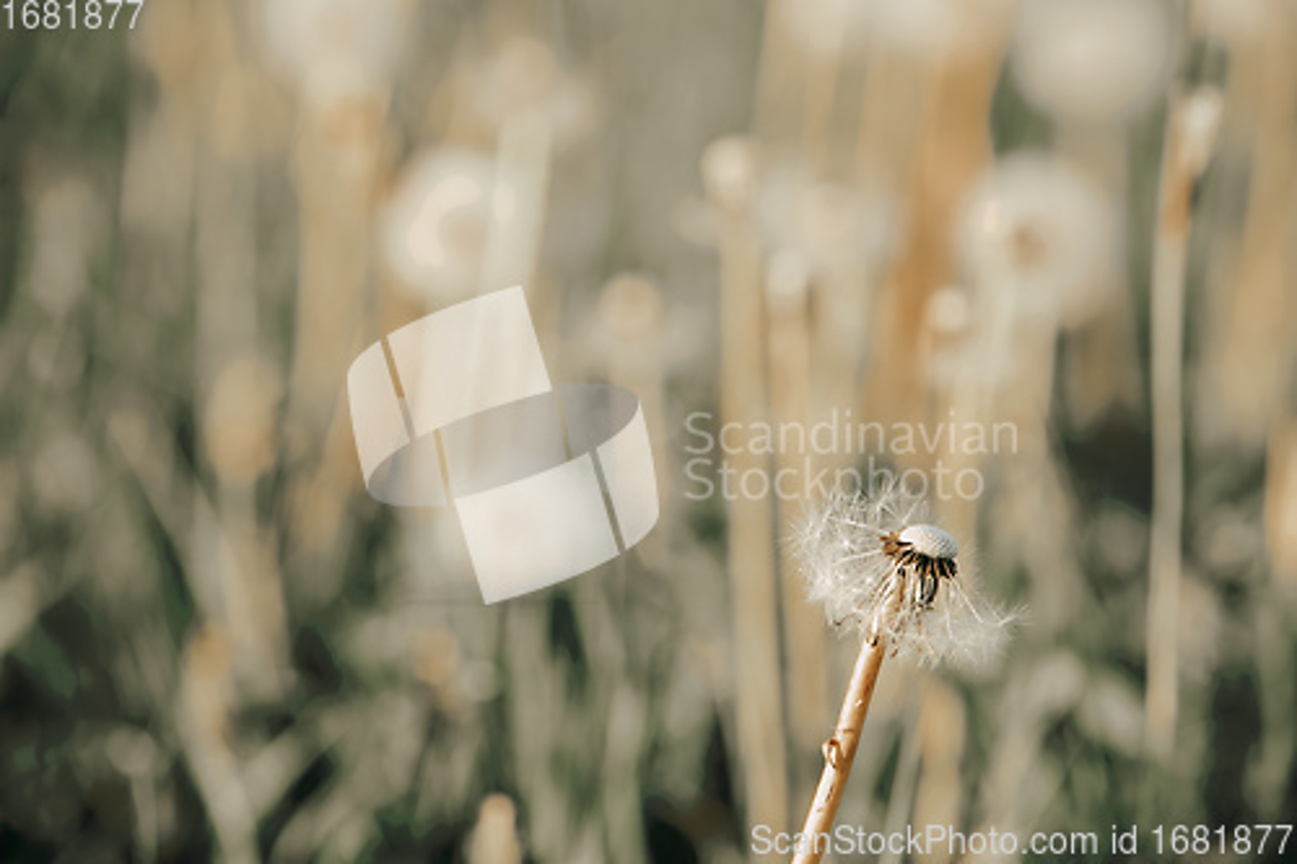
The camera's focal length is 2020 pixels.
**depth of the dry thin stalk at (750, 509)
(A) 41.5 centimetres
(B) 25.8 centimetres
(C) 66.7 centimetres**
(A) 41.5 centimetres

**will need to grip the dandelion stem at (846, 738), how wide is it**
0.5 centimetres

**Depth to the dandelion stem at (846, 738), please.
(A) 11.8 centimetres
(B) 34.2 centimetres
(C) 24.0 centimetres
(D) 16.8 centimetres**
(B) 34.2 centimetres

